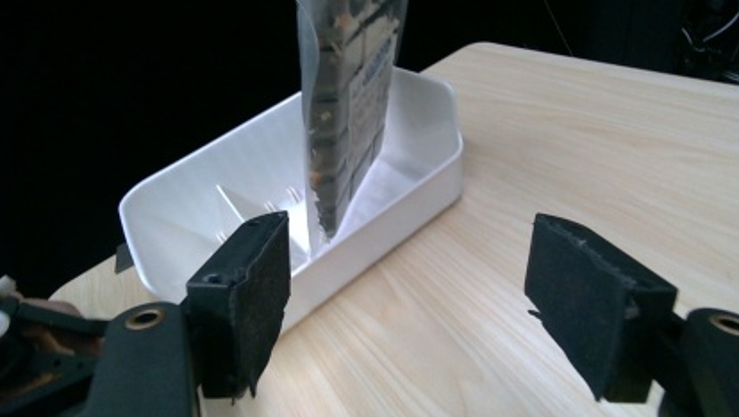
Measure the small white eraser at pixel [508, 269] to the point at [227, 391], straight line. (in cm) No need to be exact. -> I'd need a view that shows the small white eraser, and this one doesn't.
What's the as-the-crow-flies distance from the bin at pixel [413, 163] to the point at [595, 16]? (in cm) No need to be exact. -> 115 centimeters
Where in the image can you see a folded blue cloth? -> I can't see the folded blue cloth here.
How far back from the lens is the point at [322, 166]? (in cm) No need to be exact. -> 23 centimeters
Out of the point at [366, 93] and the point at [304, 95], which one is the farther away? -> The point at [366, 93]
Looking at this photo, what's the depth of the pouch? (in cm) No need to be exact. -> 22 centimeters
